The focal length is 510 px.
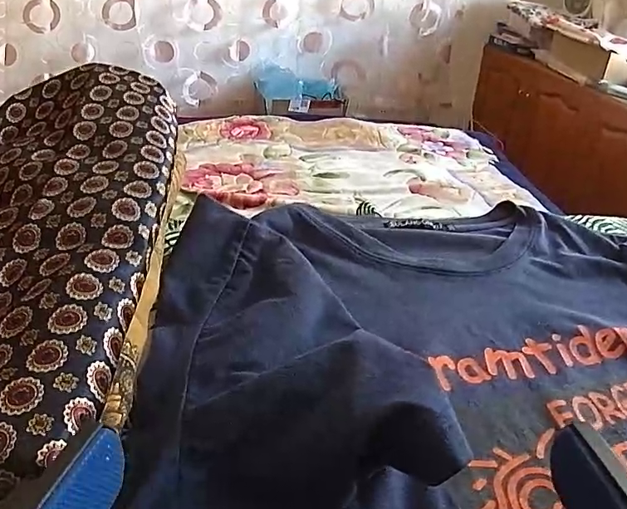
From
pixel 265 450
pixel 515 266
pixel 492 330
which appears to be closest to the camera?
pixel 265 450

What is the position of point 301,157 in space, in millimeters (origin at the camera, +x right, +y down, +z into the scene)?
(-29, -223, 1166)

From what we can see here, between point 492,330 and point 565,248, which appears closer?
point 492,330

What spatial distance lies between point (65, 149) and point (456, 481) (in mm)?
273

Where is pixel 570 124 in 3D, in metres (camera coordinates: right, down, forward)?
(0.910, -0.476, 1.632)

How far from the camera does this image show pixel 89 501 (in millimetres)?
89

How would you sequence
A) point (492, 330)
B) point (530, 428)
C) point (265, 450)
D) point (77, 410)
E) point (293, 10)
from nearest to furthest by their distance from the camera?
point (77, 410) < point (265, 450) < point (530, 428) < point (492, 330) < point (293, 10)

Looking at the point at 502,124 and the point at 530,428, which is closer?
the point at 530,428

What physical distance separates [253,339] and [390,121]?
1994 millimetres

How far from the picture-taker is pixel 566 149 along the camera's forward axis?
1665mm

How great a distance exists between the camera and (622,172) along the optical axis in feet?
4.662

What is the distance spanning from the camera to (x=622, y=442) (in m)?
0.221

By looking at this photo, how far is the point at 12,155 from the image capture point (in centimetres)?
26.5

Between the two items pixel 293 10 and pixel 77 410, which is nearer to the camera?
pixel 77 410

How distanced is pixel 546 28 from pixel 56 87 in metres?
1.897

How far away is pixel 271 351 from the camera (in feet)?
0.785

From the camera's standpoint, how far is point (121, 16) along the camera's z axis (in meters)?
1.652

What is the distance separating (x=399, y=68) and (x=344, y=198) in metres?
1.243

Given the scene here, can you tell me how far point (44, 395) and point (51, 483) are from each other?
0.070 m

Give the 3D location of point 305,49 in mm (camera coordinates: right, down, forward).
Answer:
(-38, -803, 1903)

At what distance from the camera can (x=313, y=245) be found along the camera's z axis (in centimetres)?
35.4

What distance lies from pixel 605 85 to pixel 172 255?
1709 millimetres

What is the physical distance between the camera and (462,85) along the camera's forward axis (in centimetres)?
211.7
